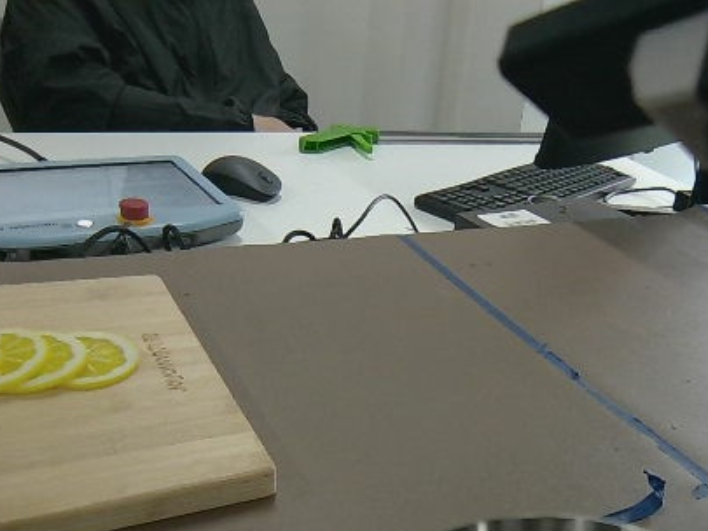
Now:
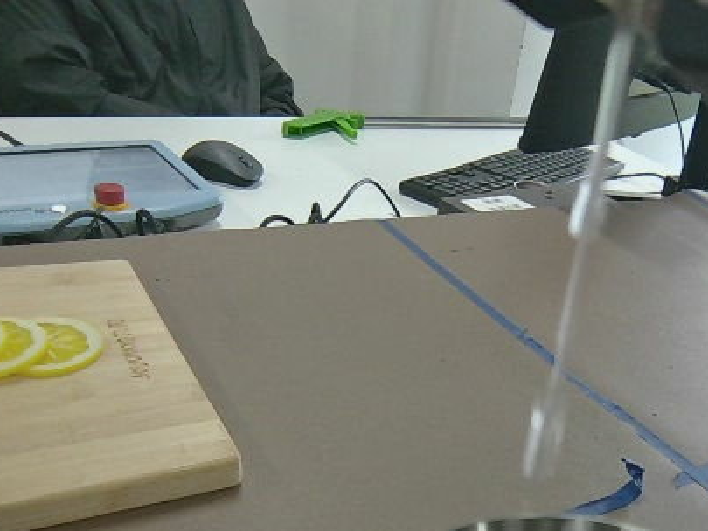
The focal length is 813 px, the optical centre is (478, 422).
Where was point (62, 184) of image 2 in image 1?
[87, 199]
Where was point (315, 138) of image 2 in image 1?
[331, 153]
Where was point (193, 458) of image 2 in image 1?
[230, 469]
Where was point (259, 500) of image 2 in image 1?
[293, 510]
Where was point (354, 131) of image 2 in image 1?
[369, 147]
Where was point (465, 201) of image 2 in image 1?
[482, 216]
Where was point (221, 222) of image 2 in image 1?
[242, 237]
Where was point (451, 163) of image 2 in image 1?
[466, 178]
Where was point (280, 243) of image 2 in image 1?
[303, 258]
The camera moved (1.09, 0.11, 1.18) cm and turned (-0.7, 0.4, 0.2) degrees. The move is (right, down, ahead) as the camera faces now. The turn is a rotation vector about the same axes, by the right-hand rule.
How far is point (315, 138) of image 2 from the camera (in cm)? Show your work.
Match in image 1: (331, 153)
Lens distortion: small
With the camera's turn undone = (331, 153) rotated by (0.7, -0.4, -0.2) degrees = (324, 142)
Parallax in x = 324 - 315 = 9 px, too small to triangulate
Estimated depth ~ 125.6 cm
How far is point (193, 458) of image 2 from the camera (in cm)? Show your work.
Match in image 1: (230, 469)
Lens distortion: small
With the camera's turn undone = (230, 469) rotated by (0.7, -0.4, -0.2) degrees = (224, 460)
Parallax in x = 224 - 193 = 31 px
Pixels from centre = 224 - 478 = -254 px
Depth = (focal length * move right - pixels from centre * move ahead) / parallax = (813 * 1.09 - (-254) * 1.18) / 31 = (886.17 - (-299.72)) / 31 = 1185.89 / 31 = 38.3 cm
